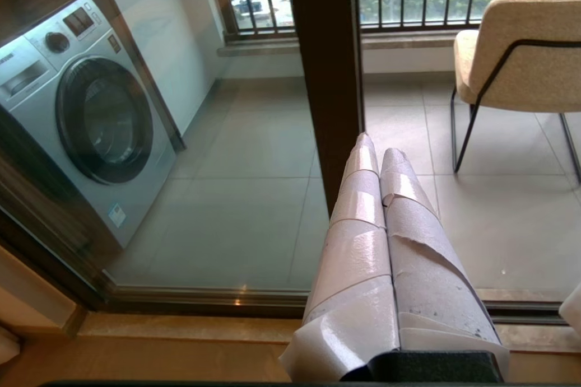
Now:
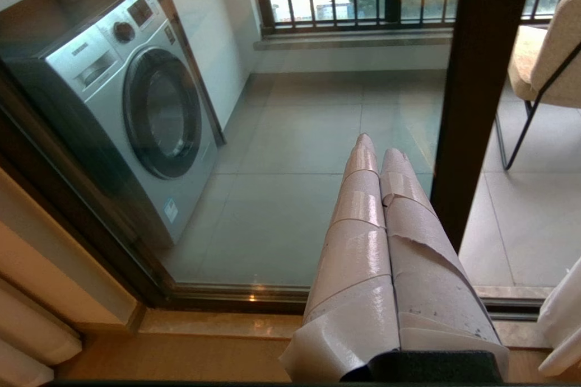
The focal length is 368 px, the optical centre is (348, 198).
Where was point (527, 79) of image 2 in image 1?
[467, 83]
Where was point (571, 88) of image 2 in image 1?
[506, 91]
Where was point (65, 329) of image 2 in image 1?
[3, 332]
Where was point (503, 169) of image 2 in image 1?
[453, 172]
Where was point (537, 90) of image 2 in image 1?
[475, 94]
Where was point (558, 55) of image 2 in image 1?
[490, 60]
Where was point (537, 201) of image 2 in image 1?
[482, 204]
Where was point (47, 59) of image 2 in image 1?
out of view
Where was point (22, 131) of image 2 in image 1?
out of view
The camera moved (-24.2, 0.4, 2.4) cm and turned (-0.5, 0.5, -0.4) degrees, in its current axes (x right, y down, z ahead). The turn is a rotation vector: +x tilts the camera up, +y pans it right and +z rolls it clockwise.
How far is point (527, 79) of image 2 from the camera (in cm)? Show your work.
In image 1: (467, 83)
Lens distortion: small
Without the rotation = (467, 83) rotated by (0.5, -0.5, 0.4) degrees = (465, 81)
Parallax in x = 465 − 527 = -62 px
Pixels from centre = 465 − 348 = 117 px
Depth = (focal length × move right − pixels from centre × move ahead) / parallax = (368 × (-24.2) − 117 × 2.4) / (-62) = (-8905.6 − 280.8) / (-62) = -9186.4 / (-62) = 148.2 cm
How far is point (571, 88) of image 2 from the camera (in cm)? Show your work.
In image 1: (506, 91)
Lens distortion: small
Without the rotation = (506, 91) rotated by (0.5, -0.5, 0.4) degrees = (503, 89)
Parallax in x = 503 − 571 = -68 px
Pixels from centre = 503 − 348 = 155 px
Depth = (focal length × move right − pixels from centre × move ahead) / parallax = (368 × (-24.2) − 155 × 2.4) / (-68) = (-8905.6 − 372) / (-68) = -9277.6 / (-68) = 136.4 cm
